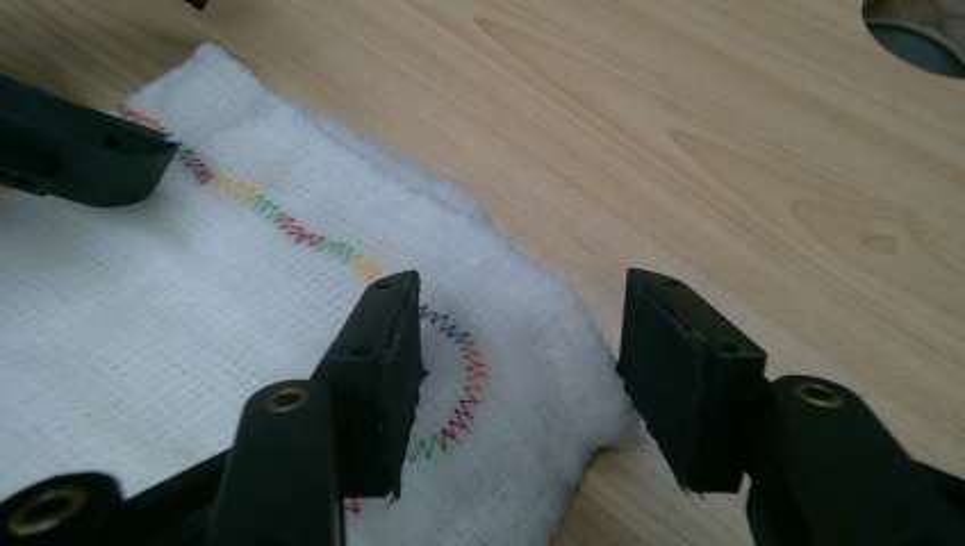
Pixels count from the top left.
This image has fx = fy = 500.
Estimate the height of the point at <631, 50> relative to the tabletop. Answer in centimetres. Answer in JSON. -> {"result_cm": 0.0}
